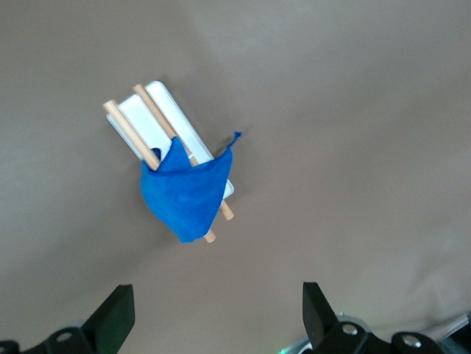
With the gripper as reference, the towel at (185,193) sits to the left.
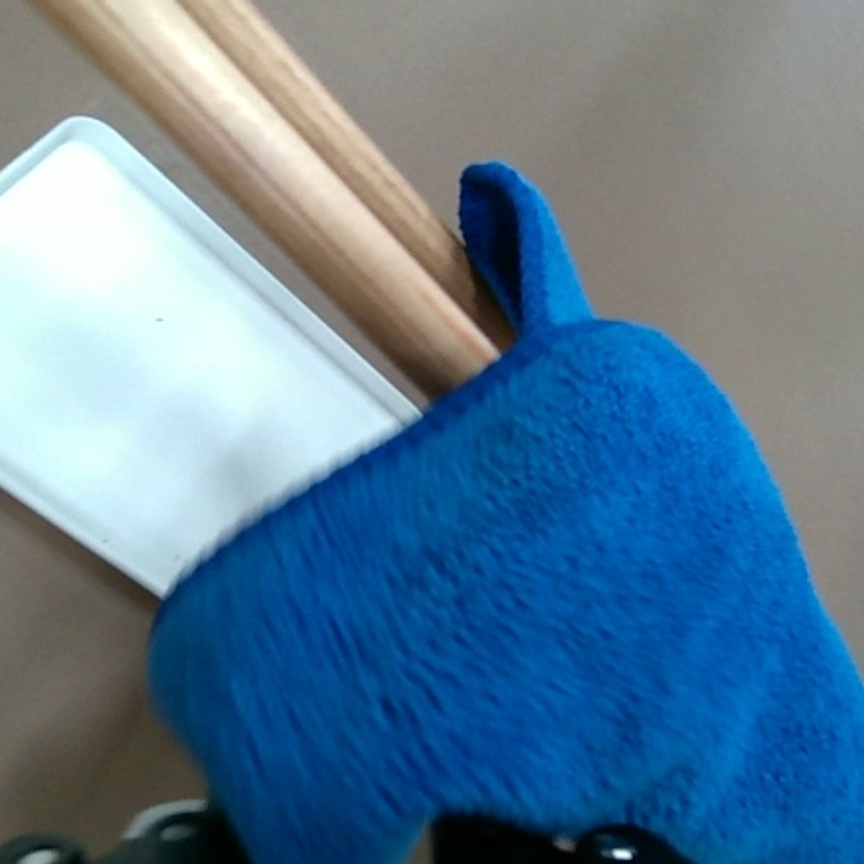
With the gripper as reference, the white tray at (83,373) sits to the left.
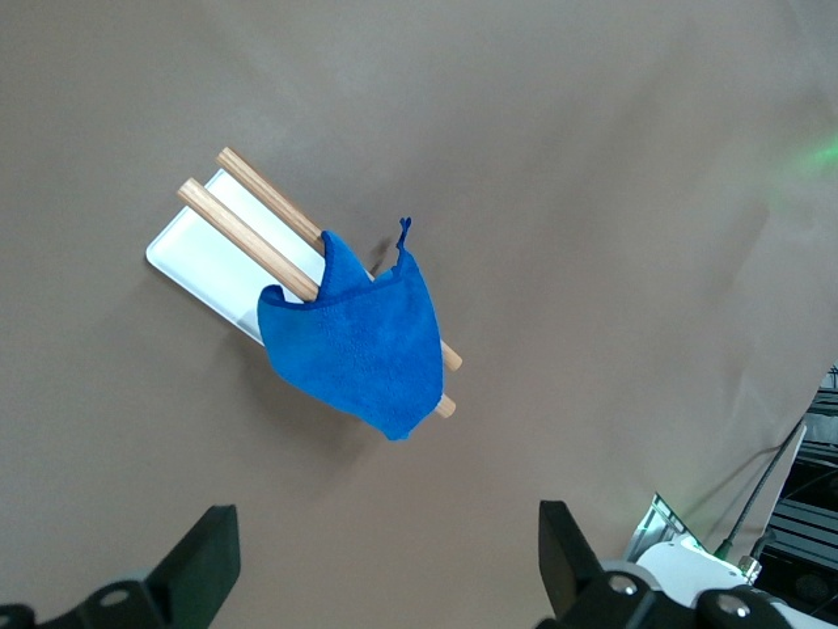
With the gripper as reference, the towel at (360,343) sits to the left.
